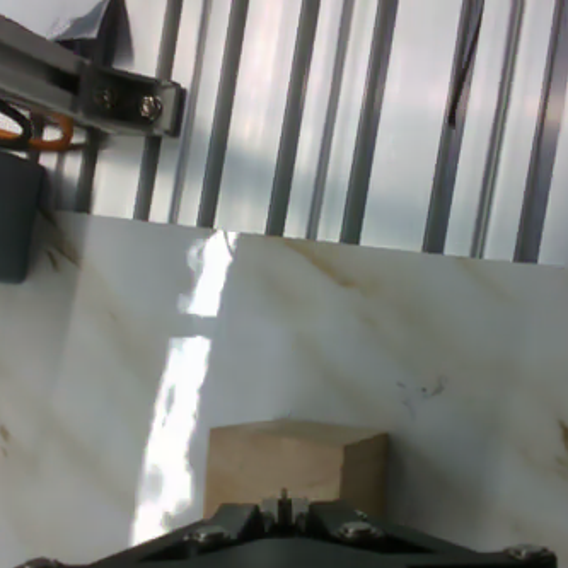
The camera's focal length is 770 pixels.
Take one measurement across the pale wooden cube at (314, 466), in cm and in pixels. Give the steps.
Real size ≈ 7.8 cm
Opposite edges: (206, 468), (384, 466)
Apparent size = √((384 − 206)² + (468 − 466)²) = 178 px
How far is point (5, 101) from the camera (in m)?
0.372
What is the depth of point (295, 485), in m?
0.298
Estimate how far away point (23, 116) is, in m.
0.388
